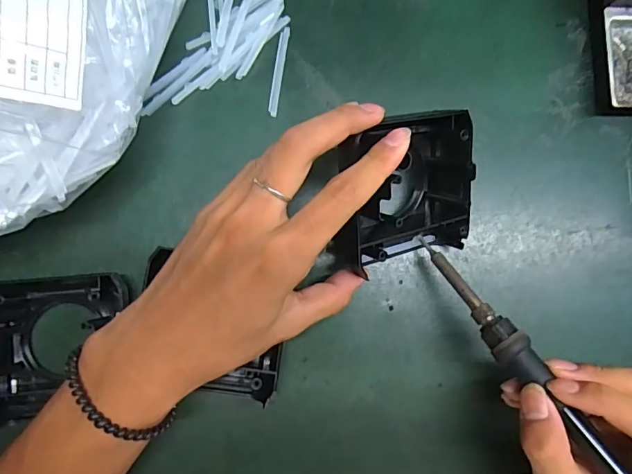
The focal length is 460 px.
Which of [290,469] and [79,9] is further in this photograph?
[290,469]

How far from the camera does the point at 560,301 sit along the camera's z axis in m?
0.322

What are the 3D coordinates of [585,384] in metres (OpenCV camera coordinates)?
(0.140, 0.076, 0.240)

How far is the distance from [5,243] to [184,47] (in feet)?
0.606

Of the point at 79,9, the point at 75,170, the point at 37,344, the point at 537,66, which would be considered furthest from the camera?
the point at 537,66

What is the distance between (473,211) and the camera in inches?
12.89

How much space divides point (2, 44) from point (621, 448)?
35.9cm

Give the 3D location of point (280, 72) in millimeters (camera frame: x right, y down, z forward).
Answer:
(-25, -117, 329)

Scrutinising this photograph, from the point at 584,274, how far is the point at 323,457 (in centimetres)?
22.1

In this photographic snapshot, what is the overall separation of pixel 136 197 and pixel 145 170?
0.77 inches

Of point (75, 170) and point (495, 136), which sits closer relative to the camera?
point (75, 170)

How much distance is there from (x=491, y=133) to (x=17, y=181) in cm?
29.9

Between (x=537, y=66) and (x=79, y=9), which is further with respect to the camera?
(x=537, y=66)

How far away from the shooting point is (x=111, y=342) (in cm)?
23.1

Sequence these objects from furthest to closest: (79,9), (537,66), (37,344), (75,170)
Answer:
(537,66)
(37,344)
(75,170)
(79,9)

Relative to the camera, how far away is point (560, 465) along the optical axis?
236 mm

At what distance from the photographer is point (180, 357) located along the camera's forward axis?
0.724ft

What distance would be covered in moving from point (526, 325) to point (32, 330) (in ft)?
1.090

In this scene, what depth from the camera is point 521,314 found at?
1.049 feet

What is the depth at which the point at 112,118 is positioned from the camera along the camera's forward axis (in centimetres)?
25.6

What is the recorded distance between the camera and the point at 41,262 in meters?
0.312

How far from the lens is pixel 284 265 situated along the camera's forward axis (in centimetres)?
20.9

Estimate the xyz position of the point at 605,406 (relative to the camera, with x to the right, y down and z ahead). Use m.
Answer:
(0.145, 0.085, 0.231)
